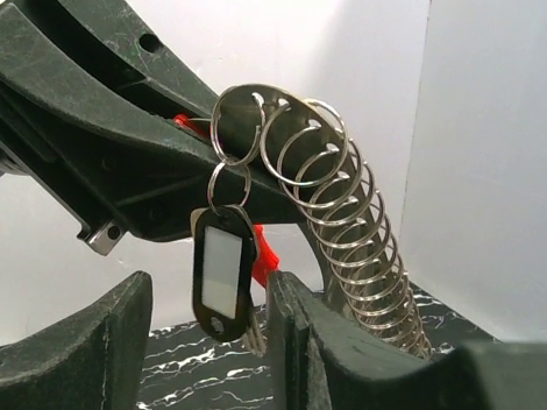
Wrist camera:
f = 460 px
**Question:** From the camera, which is not to the left of the other, the long metal spring coil at [349, 234] or the white label at [222, 269]?
**Answer:** the long metal spring coil

**Question:** Sorting the white label at [222, 269] and the long metal spring coil at [349, 234] by pixel x in descending order, which comes first, the white label at [222, 269] or the long metal spring coil at [349, 234]?
**Answer:** the long metal spring coil

